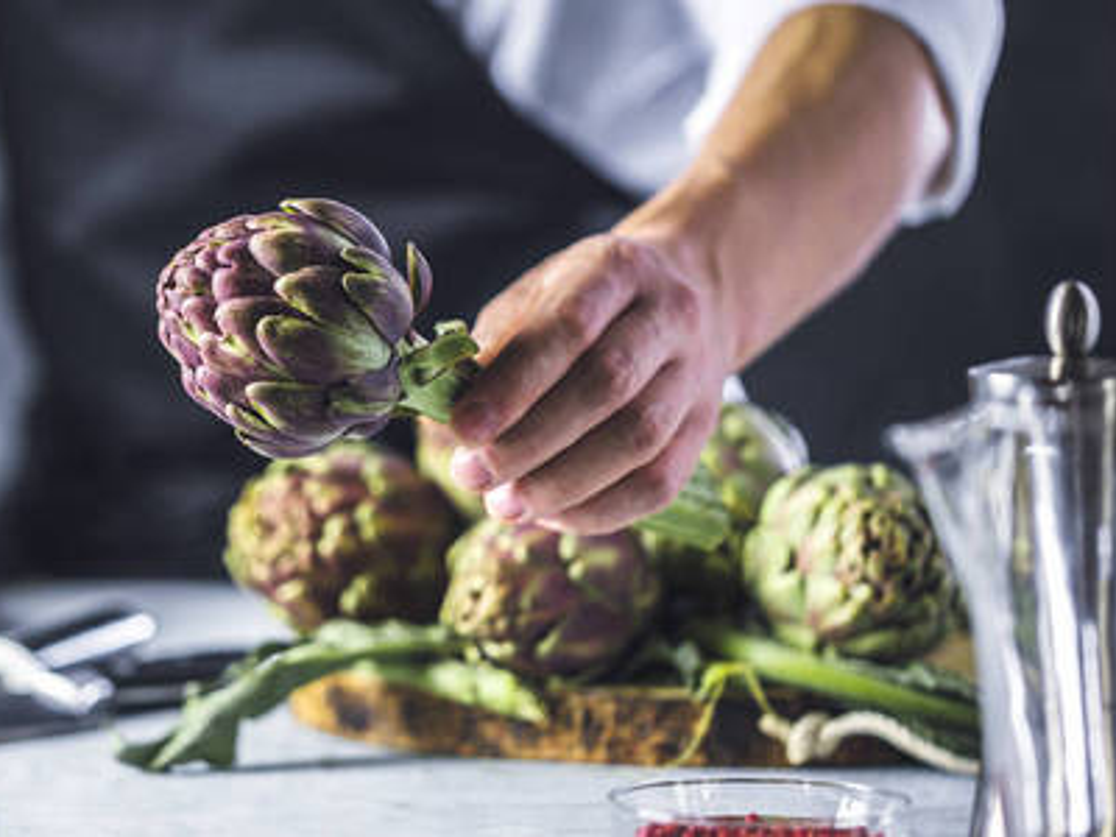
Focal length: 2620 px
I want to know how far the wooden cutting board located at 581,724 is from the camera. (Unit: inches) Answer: 44.3 inches
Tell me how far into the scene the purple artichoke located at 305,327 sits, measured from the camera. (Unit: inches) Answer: 35.5 inches
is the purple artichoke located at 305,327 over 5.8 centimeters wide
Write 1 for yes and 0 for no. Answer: 1
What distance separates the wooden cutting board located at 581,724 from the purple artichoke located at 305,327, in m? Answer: 0.300 meters
